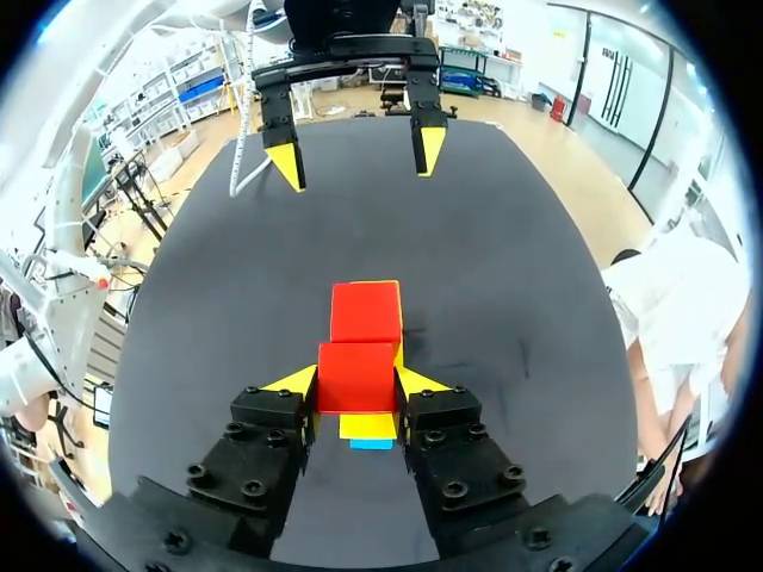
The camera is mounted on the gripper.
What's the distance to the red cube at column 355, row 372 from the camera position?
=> 9.6 cm
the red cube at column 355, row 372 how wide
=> 3.0 cm
